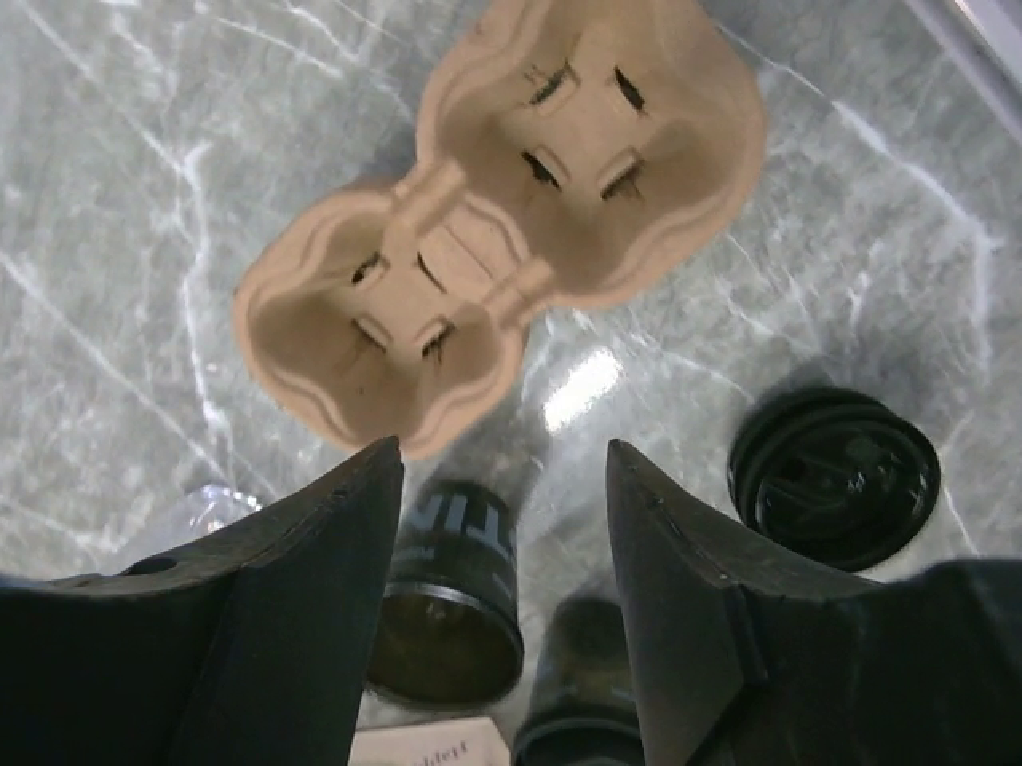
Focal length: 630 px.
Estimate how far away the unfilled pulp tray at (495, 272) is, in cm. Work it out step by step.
Real size ≈ 21.1 cm
Edges: (262, 385), (716, 30)
Size in the image = √((716 − 262)² + (385 − 30)²) = 576 px
Distance = focal length × real size / size in the image = 630 × 21.1 / 576 = 23.1 cm
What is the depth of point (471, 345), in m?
0.270
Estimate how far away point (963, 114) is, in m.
0.256
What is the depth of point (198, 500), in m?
0.387
